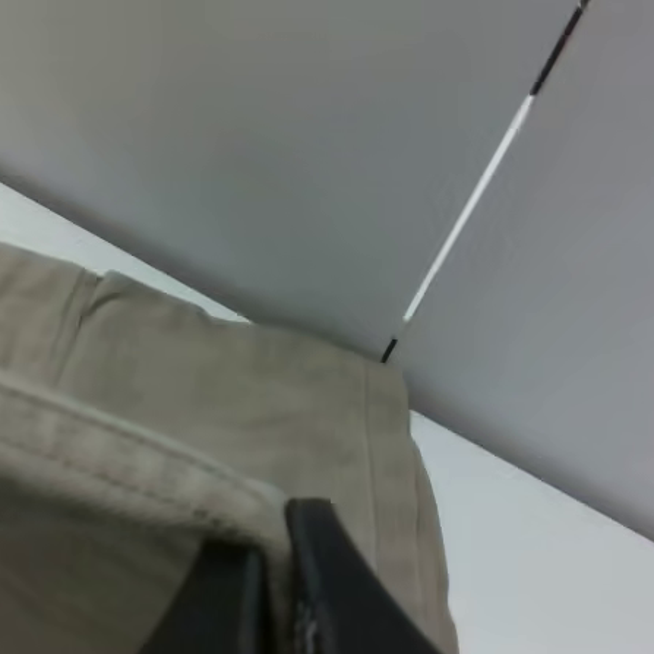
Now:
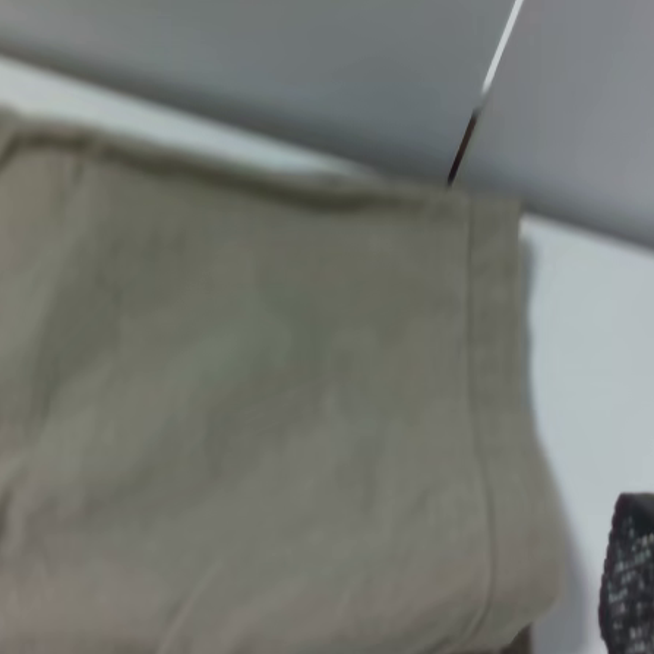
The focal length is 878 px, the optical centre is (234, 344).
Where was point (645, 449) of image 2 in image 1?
[480, 610]
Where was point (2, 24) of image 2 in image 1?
[15, 189]
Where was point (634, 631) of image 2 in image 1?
on the gripper
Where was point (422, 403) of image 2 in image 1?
hidden
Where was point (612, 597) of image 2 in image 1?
on the gripper
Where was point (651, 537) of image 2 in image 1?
on the gripper
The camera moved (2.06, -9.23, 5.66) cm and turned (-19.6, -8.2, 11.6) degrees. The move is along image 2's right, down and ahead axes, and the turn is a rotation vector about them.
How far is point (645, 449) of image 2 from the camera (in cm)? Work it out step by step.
Same point in image 1: (480, 610)
Lens distortion: small
Without the rotation = (480, 610) rotated by (19.6, 8.2, -11.6) degrees = (631, 241)
Parallax in y = 241 − 449 = -208 px
Pixels from centre = 241 − 344 = -103 px
Depth = (focal length × move down − pixels from centre × move ahead) ÷ parallax = (878 × (-9.23) − (-103) × 5.66) ÷ (-208) = (-8103.94 − (-582.98)) ÷ (-208) = -7520.96 ÷ (-208) = 36.2 cm
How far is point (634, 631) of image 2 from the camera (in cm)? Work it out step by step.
Same point in image 1: it moves with the camera, so can't triangulate
Depth by eye ≈ 11.3 cm
